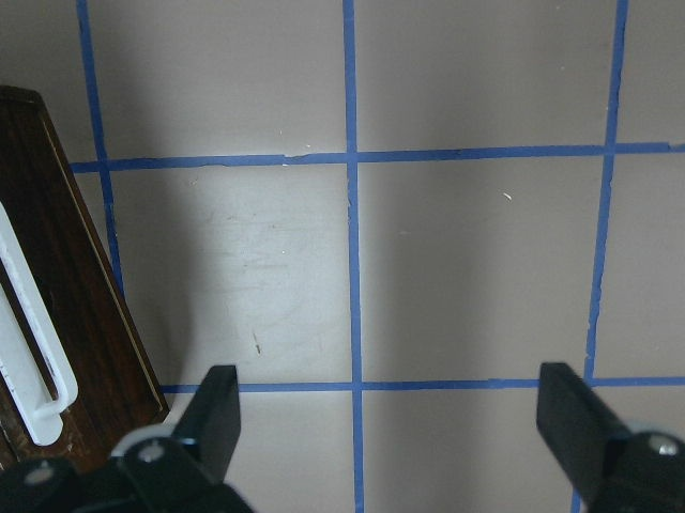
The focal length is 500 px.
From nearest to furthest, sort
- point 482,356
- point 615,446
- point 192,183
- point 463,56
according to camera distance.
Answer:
point 615,446 → point 463,56 → point 192,183 → point 482,356

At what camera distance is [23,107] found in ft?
1.409

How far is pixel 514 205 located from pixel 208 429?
0.416 m

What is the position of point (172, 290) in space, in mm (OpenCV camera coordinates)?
(-178, 35, 501)

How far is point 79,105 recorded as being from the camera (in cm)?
46.1

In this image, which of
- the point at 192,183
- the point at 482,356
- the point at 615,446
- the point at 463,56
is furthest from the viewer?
the point at 482,356

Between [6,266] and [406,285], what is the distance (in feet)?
1.073

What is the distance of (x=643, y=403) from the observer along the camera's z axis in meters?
0.522

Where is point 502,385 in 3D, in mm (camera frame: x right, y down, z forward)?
(157, 135, 519)

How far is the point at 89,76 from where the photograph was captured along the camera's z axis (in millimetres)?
455

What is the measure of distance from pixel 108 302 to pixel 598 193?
47.4 centimetres

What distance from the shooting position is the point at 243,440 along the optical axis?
54.0cm

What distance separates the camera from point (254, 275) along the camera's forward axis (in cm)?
49.6

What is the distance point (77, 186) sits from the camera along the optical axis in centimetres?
47.5

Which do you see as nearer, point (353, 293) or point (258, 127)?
point (258, 127)

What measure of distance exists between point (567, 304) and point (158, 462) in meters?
0.474

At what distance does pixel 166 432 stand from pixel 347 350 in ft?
1.357

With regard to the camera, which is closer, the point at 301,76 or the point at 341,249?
the point at 301,76

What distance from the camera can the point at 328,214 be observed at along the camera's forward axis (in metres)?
0.480

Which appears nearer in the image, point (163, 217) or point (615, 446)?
point (615, 446)

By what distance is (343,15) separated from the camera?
438mm

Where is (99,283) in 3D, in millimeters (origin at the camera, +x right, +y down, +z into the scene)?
(-236, 27, 468)

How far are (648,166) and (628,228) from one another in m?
0.060
